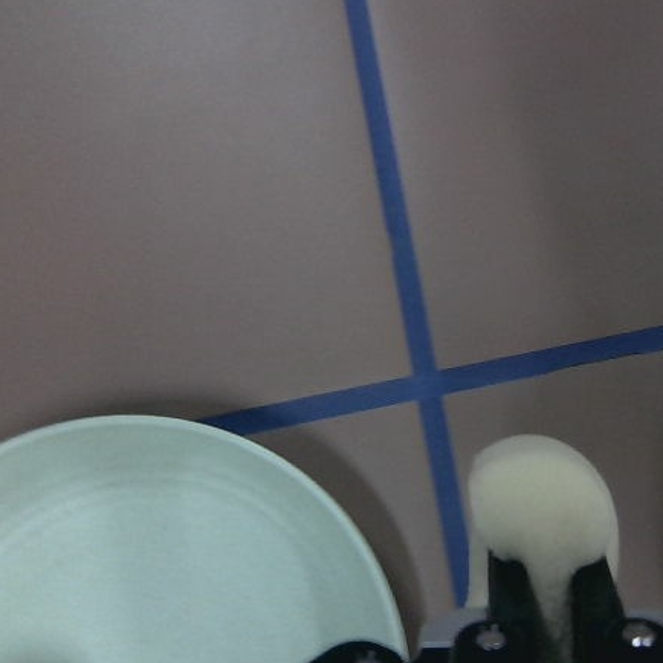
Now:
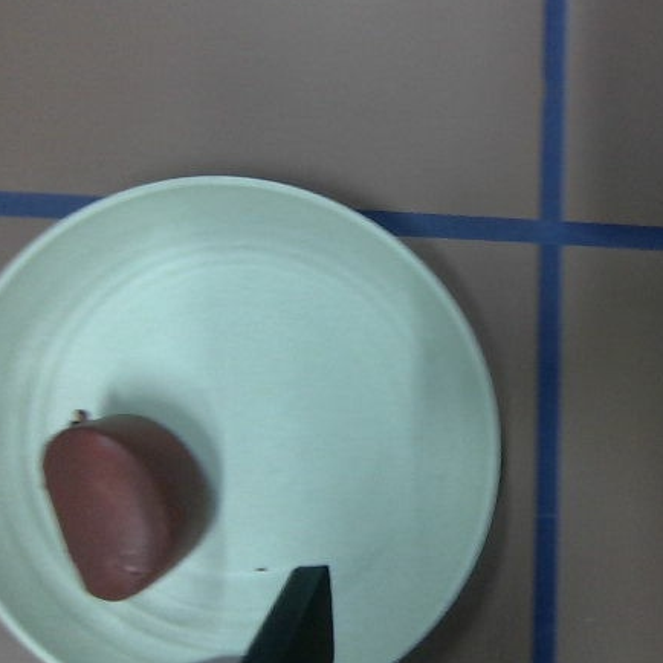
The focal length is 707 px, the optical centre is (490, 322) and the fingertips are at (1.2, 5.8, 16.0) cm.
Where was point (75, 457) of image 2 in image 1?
out of view
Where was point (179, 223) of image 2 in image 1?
[35, 479]
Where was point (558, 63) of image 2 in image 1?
[401, 217]
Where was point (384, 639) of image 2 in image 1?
out of view
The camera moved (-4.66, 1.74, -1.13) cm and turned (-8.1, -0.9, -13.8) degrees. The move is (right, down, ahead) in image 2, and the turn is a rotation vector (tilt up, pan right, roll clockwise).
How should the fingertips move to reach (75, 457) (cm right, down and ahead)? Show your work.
In image 1: out of view, so can't triangulate
Estimated depth: about 24.0 cm
Right of the camera = (x - centre x) * depth / focal length = (75 - 490) * 24.0 / 707 = -14.1 cm
Down from the camera = (y - centre y) * depth / focal length = (457 - 322) * 24.0 / 707 = 4.6 cm
Offset = (right, down, depth) - fingertips = (-14.1, 4.6, 24.0) - (1.2, 5.8, 16.0) = (-15.3, -1.2, 8.0) cm
Between the fingers? no
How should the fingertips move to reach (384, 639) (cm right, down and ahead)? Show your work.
In image 1: out of view, so can't triangulate
Estimated depth: about 27.0 cm
Right of the camera = (x - centre x) * depth / focal length = (384 - 490) * 27.0 / 707 = -4.0 cm
Down from the camera = (y - centre y) * depth / focal length = (639 - 322) * 27.0 / 707 = 12.1 cm
Offset = (right, down, depth) - fingertips = (-4.0, 12.1, 27.0) - (1.2, 5.8, 16.0) = (-5.2, 6.3, 11.0) cm
Between the fingers? no
